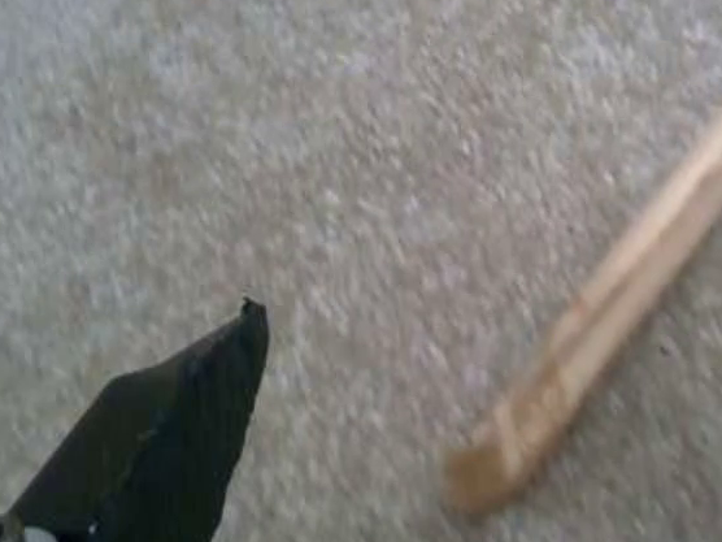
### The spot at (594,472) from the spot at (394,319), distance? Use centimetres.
about 6.0 cm

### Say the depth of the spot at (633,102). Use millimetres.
about 185 mm

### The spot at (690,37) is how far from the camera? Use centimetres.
about 19.4 cm

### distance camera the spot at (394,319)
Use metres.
about 0.167 m

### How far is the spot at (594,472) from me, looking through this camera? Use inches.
about 5.2 in

